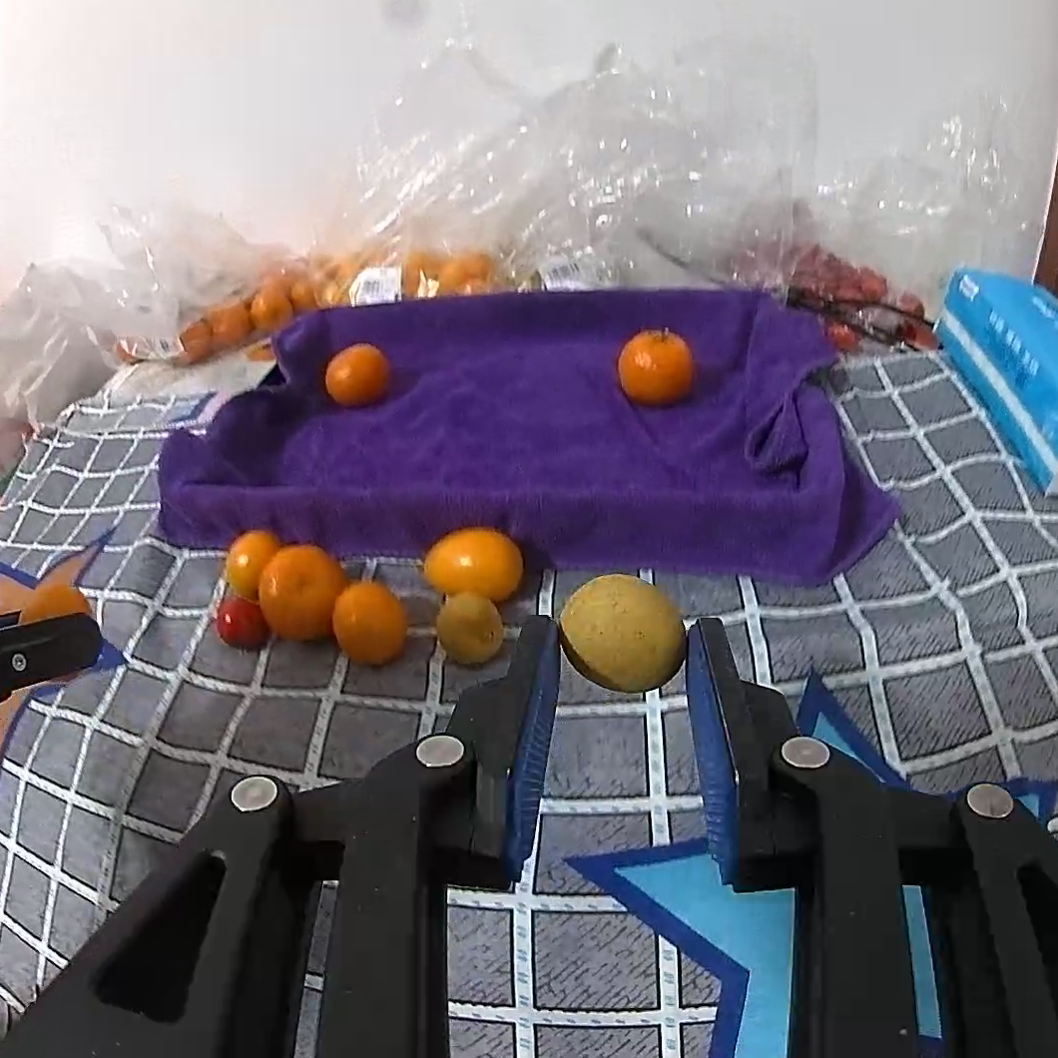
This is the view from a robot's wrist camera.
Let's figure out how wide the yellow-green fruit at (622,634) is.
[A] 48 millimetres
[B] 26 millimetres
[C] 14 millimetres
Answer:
B
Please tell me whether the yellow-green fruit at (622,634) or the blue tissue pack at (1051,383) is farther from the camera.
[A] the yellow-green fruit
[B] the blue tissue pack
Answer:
B
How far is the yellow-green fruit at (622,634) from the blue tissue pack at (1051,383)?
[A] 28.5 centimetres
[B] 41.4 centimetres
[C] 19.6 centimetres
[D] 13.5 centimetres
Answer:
A
